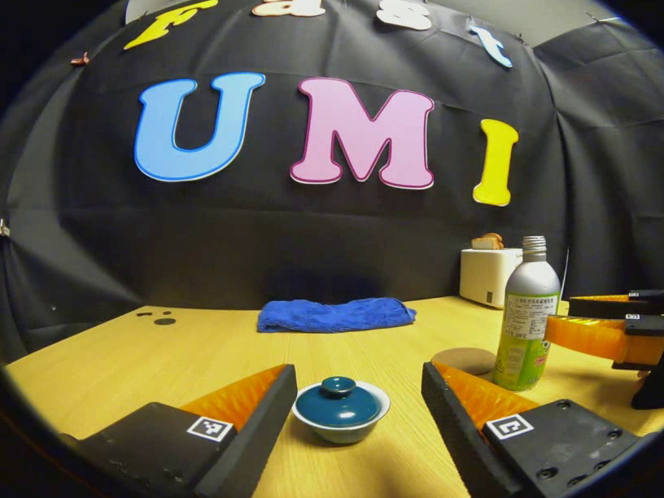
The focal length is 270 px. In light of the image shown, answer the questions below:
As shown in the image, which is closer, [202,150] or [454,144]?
[202,150]

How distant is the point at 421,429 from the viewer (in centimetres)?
16.7

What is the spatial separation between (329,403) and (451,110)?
80.7 cm

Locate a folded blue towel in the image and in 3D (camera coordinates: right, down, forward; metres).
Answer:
(335, 315), at (0.006, 0.162, 0.543)

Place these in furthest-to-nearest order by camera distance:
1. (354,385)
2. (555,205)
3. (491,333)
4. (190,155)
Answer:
(555,205) > (190,155) > (491,333) > (354,385)

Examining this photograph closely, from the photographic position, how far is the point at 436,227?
65.3 cm

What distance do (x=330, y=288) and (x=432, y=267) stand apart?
28.7cm

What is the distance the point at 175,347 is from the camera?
0.37m

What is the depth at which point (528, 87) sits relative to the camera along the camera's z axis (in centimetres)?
53.2

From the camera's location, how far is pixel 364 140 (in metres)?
0.58

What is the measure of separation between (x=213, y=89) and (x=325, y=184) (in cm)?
42.2

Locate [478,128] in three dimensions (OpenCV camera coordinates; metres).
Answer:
(0.428, -0.416, 0.616)

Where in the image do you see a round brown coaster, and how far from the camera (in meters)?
(463, 360), 0.292 meters

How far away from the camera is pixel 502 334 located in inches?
8.35

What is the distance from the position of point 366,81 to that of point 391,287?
0.64 meters

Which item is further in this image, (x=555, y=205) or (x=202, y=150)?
(x=555, y=205)

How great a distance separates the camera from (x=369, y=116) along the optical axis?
0.57 metres

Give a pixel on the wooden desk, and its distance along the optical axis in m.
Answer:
[358, 341], 0.424 m

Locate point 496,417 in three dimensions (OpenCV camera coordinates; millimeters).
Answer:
(62, 76, 66)

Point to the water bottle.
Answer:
[527, 315]

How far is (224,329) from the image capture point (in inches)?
19.38
